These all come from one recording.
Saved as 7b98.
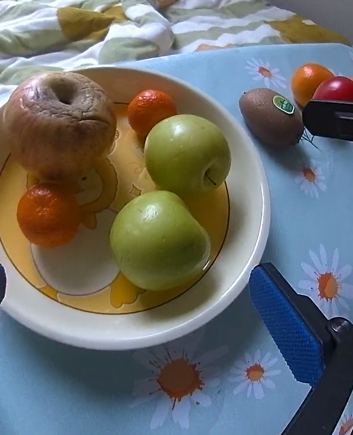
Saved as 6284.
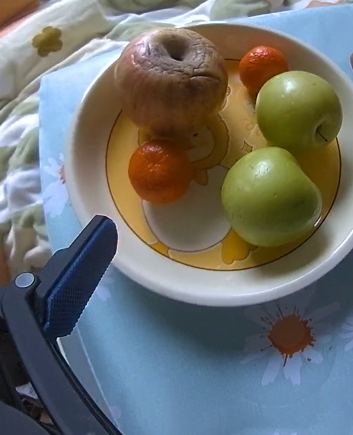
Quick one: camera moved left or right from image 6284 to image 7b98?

Right.

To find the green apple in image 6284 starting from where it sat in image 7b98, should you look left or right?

Right.

